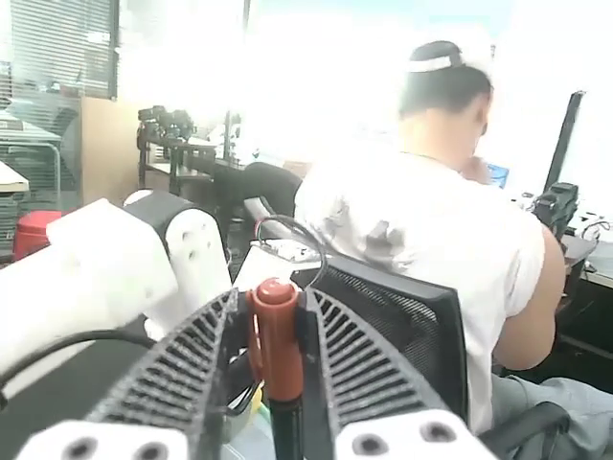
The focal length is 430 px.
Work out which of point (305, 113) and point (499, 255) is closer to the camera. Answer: Point (499, 255)
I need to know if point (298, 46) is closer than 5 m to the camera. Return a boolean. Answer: True
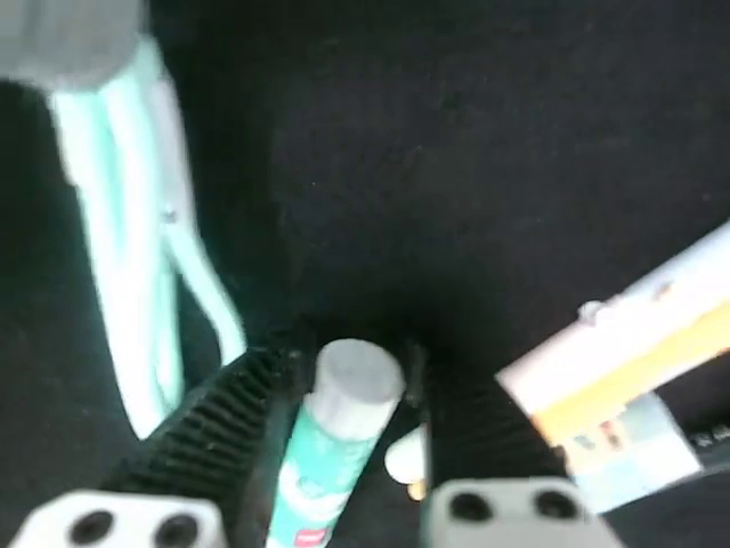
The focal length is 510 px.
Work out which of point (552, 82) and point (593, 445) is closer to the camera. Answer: Point (552, 82)
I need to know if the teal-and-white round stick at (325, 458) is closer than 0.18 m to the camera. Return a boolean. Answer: True
